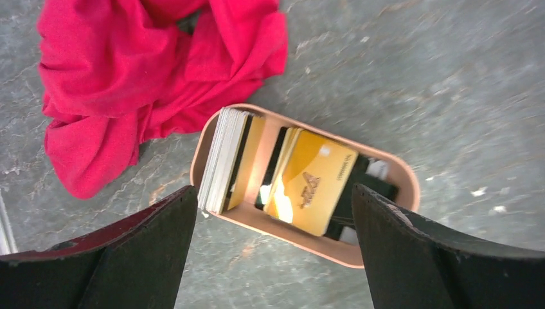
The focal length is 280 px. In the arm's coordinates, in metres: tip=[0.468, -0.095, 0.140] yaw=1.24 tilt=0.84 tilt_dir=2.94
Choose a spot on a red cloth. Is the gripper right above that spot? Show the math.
Red cloth: at (128, 77)
Going straight down, the gripper lands at: (290, 169)
Error right in the picture: about -0.113 m
Error up in the picture: about 0.072 m
Picture right, in the arm's axes = (cos(yaw), sin(yaw)) = (cos(1.24), sin(1.24)) = (0.325, 0.946)
Picture up, in the arm's axes = (-sin(yaw), cos(yaw)) = (-0.946, 0.325)
Move = error right * picture right + error up * picture up = -0.113 * (0.325, 0.946) + 0.072 * (-0.946, 0.325) = (-0.105, -0.083) m
Target = tip + move = (0.468, -0.095) + (-0.105, -0.083) = (0.363, -0.178) m
Distance to move = sqrt((-0.105)^2 + (-0.083)^2) = 0.134 m
Lined up (within 0.02 m)? 0.134 >= 0.02, so no
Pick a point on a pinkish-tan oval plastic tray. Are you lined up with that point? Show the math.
Pinkish-tan oval plastic tray: at (403, 182)
Going straight down, the gripper lands at: (290, 169)
Error right in the picture: about 0.098 m
Error up in the picture: about -0.010 m
Picture right, in the arm's axes = (cos(yaw), sin(yaw)) = (cos(1.24), sin(1.24)) = (0.325, 0.946)
Picture up, in the arm's axes = (-sin(yaw), cos(yaw)) = (-0.946, 0.325)
Move = error right * picture right + error up * picture up = 0.098 * (0.325, 0.946) + (-0.010) * (-0.946, 0.325) = (0.041, 0.089) m
Target = tip + move = (0.468, -0.095) + (0.041, 0.089) = (0.509, -0.006) m
Distance to move = sqrt(0.041^2 + 0.089^2) = 0.098 m
Lined up (within 0.02 m)? 0.098 >= 0.02, so no
